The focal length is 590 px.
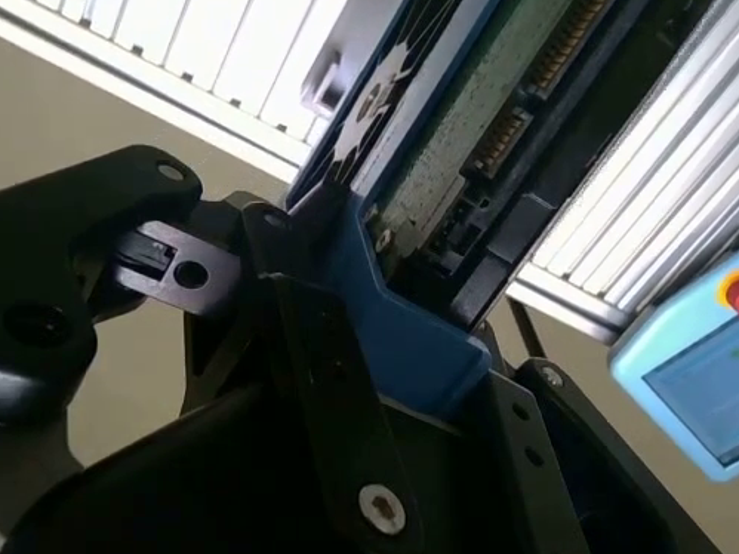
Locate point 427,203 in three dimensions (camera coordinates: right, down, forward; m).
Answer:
(0.012, -0.015, 0.121)

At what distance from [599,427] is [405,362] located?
0.039 metres

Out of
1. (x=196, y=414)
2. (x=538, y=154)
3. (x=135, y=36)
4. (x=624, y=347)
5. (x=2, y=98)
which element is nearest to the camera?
(x=196, y=414)

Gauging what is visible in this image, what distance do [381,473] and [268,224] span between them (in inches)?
2.37

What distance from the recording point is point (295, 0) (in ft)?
1.343

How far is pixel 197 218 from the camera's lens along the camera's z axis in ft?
0.375

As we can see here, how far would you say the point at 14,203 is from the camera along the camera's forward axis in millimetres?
82

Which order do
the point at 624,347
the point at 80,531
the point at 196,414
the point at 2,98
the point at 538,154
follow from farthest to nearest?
1. the point at 2,98
2. the point at 624,347
3. the point at 538,154
4. the point at 196,414
5. the point at 80,531

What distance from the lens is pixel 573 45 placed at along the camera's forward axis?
0.348 feet

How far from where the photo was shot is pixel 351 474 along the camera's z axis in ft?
0.227

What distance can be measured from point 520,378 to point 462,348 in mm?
20

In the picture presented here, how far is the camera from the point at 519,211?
11.3 centimetres

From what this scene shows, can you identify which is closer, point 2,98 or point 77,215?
point 77,215

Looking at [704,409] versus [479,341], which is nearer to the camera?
[479,341]

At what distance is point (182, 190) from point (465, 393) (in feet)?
0.216

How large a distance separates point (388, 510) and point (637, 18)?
9.2 centimetres

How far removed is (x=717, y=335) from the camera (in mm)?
512

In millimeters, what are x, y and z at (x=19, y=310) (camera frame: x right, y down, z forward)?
(-42, 4, 69)

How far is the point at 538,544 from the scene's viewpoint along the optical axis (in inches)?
2.99

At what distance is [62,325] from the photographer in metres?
0.071

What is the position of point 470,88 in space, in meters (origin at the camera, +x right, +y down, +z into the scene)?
(0.021, -0.040, 0.122)

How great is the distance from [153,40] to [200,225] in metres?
0.377

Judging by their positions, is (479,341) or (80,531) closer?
(80,531)
